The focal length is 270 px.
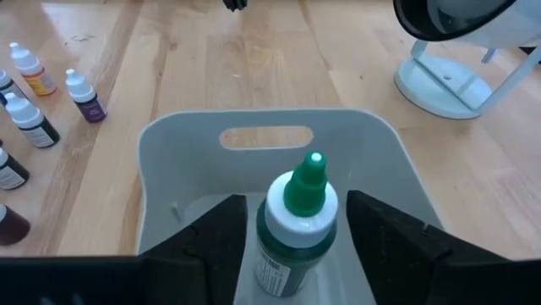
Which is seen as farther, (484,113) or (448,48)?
(448,48)

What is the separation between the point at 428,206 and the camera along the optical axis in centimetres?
12.4

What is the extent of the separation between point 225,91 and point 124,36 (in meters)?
0.166

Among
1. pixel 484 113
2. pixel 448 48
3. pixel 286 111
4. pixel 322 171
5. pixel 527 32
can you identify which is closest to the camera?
pixel 322 171

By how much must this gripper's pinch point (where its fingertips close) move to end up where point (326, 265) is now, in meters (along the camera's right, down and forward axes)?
(0.026, 0.056, 0.073)

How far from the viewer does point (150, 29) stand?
1.167 ft

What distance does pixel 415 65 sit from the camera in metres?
0.324

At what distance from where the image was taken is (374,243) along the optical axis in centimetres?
8.4

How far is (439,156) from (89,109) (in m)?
0.318

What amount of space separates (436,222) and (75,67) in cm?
35.9

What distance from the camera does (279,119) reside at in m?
0.161

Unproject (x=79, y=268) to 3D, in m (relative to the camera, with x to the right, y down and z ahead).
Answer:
(-0.025, 0.015, 0.035)

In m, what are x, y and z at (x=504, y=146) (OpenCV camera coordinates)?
(0.227, -0.007, 0.266)

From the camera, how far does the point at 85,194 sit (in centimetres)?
20.4

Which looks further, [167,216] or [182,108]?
[182,108]

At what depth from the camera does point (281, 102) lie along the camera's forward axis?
0.932ft

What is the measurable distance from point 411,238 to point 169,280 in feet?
0.184

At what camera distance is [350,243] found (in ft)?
0.629

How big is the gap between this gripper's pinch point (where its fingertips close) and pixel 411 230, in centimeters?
4.6

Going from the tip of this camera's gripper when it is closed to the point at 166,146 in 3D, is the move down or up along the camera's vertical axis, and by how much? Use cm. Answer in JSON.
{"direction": "up", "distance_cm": 2.3}

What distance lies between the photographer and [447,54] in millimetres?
364

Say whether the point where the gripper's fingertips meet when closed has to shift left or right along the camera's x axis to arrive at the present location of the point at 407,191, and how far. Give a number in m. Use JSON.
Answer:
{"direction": "right", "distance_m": 0.057}

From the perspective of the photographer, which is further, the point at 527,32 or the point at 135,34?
the point at 135,34

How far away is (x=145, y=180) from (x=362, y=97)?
0.777 feet

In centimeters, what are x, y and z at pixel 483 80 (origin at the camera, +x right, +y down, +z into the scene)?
(26.1, -9.1, 33.5)

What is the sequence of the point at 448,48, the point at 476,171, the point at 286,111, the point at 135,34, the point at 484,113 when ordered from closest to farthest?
the point at 286,111, the point at 476,171, the point at 484,113, the point at 135,34, the point at 448,48

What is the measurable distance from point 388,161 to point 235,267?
0.106 m
